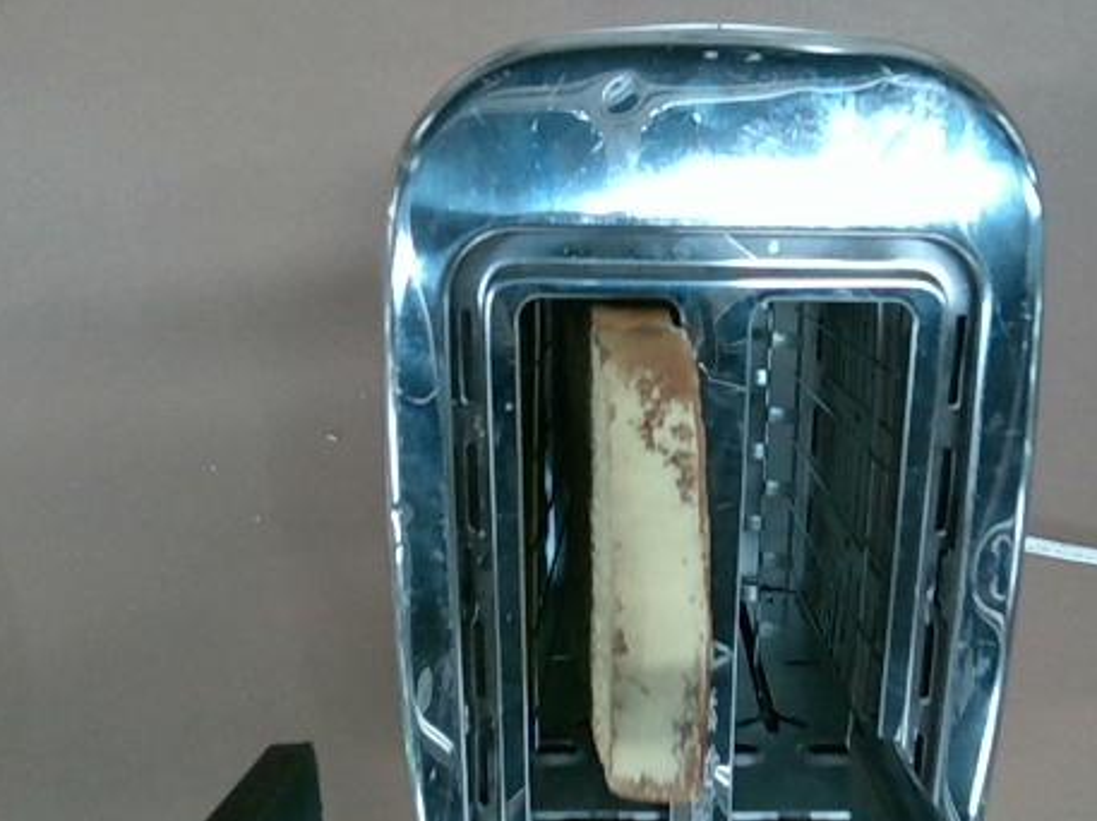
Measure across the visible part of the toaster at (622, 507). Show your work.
Physical size ≈ 15.0 cm
Opposite edges: (390, 507), (1023, 507)
Apparent size = 1023 - 390 = 633 px
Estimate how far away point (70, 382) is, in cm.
39.1
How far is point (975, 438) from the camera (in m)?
0.216
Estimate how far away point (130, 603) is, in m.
0.414
